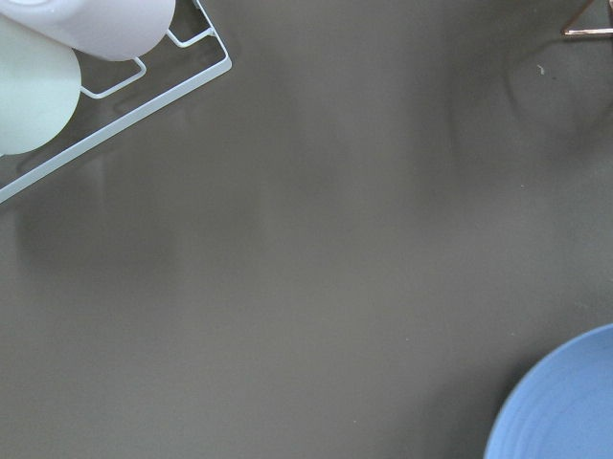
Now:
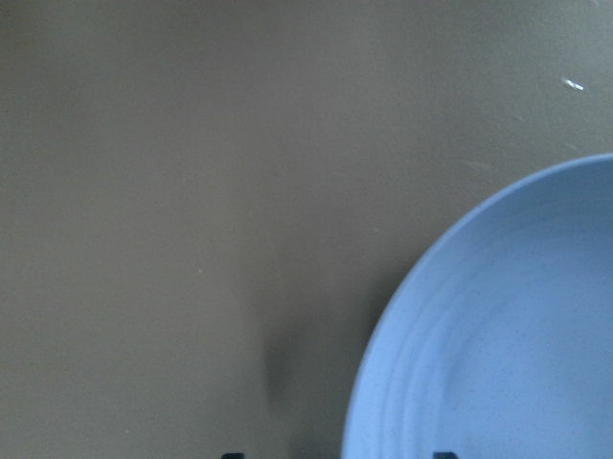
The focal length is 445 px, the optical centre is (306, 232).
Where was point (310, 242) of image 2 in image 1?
[465, 331]
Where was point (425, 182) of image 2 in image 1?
[541, 307]
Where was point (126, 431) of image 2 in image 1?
[346, 421]
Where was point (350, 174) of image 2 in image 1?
[494, 295]
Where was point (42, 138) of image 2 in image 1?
[326, 250]
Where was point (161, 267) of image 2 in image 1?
[378, 331]
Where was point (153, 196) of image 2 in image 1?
[380, 291]
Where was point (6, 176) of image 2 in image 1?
[304, 268]
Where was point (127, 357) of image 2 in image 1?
[353, 378]
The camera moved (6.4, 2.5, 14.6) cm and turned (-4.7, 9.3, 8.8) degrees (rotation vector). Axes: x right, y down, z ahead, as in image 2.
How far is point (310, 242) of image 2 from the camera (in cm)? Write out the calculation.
Same point in image 1: (465, 331)
Lens distortion: small
Corrected for the turn = (465, 331) rotated by (4.7, -9.3, -8.8) degrees = (396, 271)
Parallax in x = 396 - 310 = 86 px
Pixels from centre = 396 - 306 = 90 px
Depth = (focal length * move right - pixels from centre * move ahead) / parallax = (445 * 6.4 - 90 * 14.6) / 86 = (2848 - 1314) / 86 = 1534 / 86 = 17.8 cm
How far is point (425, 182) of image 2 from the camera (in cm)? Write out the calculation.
Same point in image 1: (541, 307)
Lens distortion: small
Corrected for the turn = (541, 307) rotated by (4.7, -9.3, -8.8) degrees = (459, 237)
Parallax in y = 237 - 182 = 55 px
Pixels from centre = 237 - 232 = 5 px
Depth = (focal length * move down - pixels from centre * move ahead) / parallax = (445 * 2.5 - 5 * 14.6) / 55 = (1112.5 - 73) / 55 = 1039.5 / 55 = 18.9 cm
